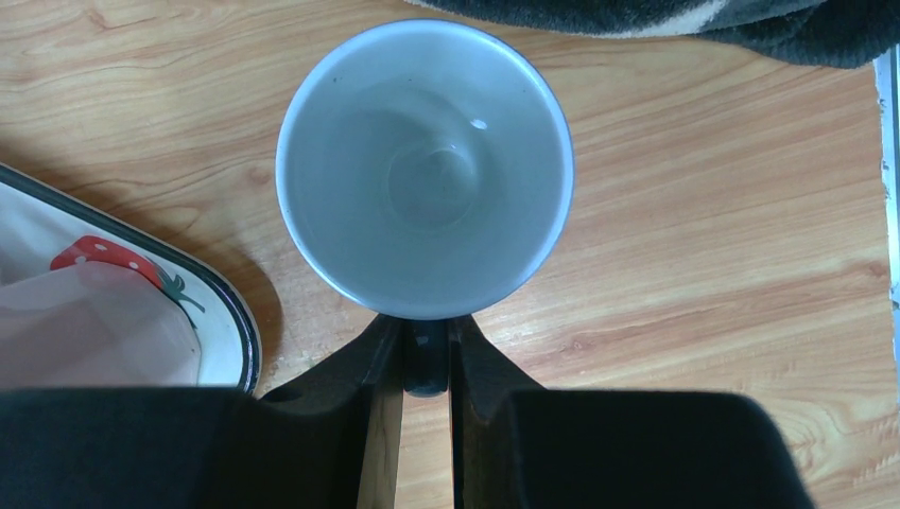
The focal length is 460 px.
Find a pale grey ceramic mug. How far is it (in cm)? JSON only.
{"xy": [426, 159], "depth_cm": 13.9}
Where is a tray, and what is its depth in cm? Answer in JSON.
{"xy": [57, 233], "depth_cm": 18.8}
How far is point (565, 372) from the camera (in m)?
0.214
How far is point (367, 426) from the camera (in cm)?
6.9
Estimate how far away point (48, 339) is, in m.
0.140
